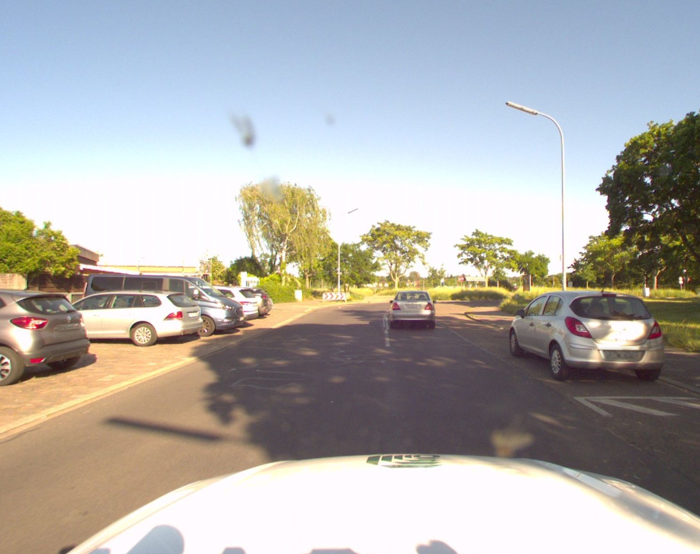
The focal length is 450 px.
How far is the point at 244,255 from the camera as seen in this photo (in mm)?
55974

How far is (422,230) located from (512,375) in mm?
68580

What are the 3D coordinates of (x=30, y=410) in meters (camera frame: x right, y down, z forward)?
(-4.05, 1.70, 6.24)

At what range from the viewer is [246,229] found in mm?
49656

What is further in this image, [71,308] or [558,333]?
[71,308]

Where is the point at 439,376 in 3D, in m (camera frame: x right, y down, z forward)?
(1.53, 1.65, 7.44)

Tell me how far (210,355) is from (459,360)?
5.85m

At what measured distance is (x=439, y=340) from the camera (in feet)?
41.3

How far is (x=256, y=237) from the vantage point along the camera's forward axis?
4743cm

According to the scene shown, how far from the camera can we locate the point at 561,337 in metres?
7.03

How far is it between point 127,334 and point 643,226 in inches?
1472

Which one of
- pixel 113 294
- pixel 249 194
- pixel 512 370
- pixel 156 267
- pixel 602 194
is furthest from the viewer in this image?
pixel 249 194

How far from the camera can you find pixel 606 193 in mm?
30077

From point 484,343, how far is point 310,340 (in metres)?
5.03

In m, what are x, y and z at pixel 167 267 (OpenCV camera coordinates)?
(-13.83, -0.70, 36.46)

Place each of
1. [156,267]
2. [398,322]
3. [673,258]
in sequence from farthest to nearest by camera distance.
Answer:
1. [156,267]
2. [673,258]
3. [398,322]

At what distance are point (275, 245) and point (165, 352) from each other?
37.8 metres

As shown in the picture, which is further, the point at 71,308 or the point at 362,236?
the point at 362,236

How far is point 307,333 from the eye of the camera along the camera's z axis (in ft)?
51.5

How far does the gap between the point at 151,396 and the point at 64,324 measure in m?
3.12

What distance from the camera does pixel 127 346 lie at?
12.7 m

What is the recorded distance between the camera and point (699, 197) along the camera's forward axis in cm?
2770

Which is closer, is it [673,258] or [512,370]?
[512,370]
